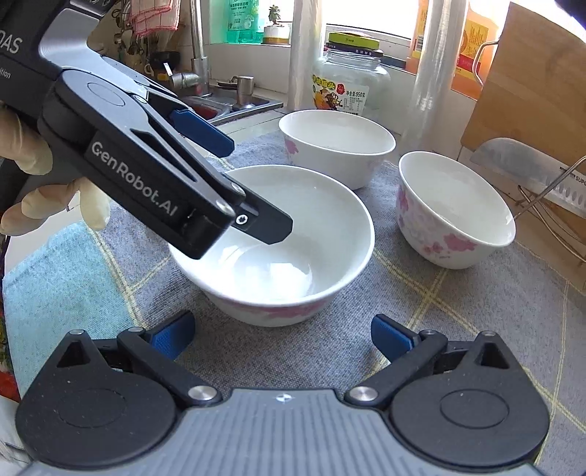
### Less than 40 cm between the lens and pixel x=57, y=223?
Yes

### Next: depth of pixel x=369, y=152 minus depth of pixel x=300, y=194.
8.1 cm

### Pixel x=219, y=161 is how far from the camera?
27.9 cm

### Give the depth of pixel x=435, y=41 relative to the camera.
20.9 cm

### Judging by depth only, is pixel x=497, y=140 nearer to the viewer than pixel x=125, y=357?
No

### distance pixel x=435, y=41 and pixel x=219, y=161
29.6 cm

